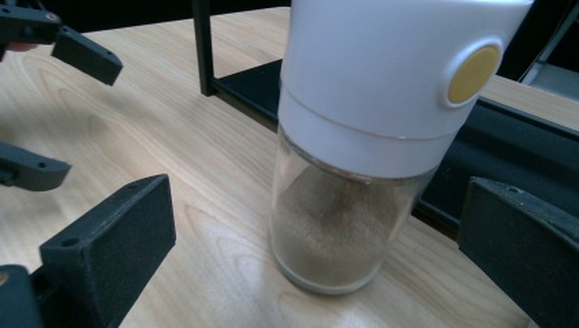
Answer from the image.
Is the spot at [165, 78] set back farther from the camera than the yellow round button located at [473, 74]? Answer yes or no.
Yes
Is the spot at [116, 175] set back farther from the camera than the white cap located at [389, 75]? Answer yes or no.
Yes
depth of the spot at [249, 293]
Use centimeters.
13.9cm
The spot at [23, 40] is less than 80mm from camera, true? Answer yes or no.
No
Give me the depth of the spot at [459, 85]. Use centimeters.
7.0cm
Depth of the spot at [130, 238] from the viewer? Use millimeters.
66mm
